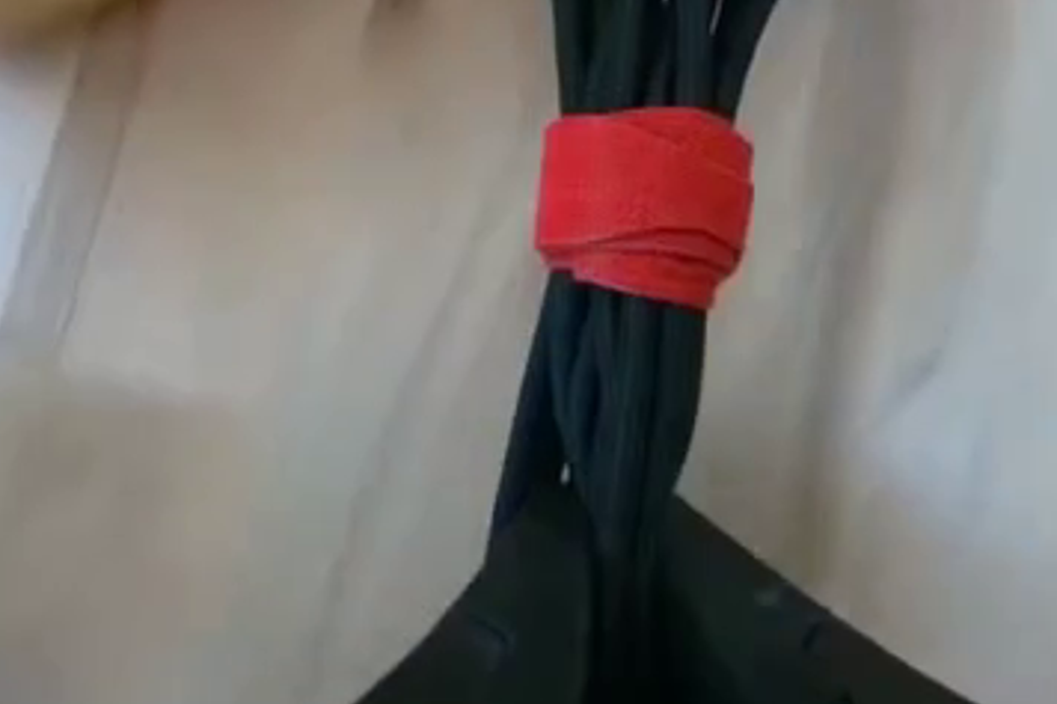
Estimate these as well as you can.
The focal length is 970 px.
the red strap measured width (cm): 2.0
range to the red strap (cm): 8.9
